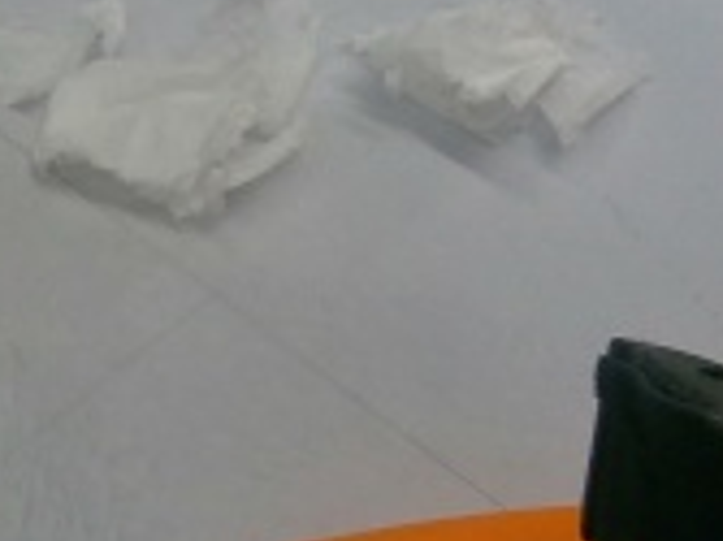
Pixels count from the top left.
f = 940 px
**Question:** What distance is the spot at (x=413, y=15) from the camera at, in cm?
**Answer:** 27.6 cm

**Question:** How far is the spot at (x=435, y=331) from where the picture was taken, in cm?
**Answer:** 19.9 cm

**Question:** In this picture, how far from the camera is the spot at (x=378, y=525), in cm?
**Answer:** 16.6 cm

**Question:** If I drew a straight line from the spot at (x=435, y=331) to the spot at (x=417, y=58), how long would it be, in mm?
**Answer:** 78 mm

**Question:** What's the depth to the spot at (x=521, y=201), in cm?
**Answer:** 23.0 cm

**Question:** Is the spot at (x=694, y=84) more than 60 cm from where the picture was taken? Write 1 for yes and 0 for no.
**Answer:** 0

